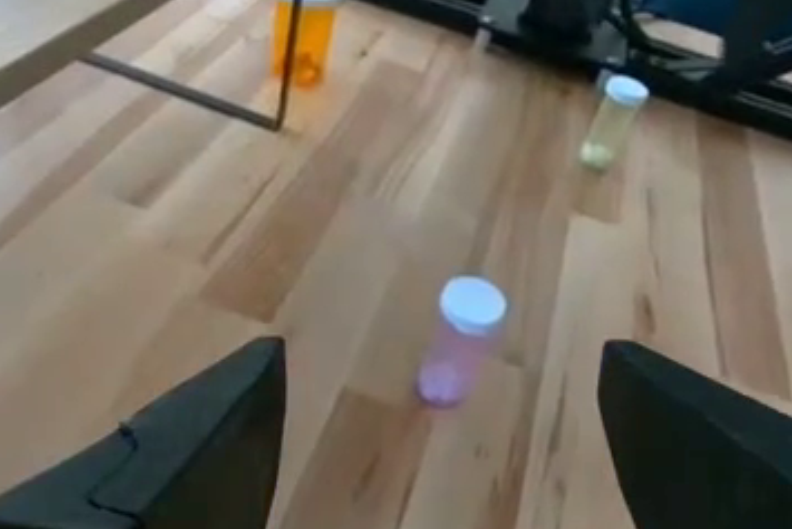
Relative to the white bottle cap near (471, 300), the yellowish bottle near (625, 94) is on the right in the image.
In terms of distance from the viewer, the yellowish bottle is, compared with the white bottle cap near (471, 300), farther.
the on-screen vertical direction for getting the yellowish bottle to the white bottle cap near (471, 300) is down
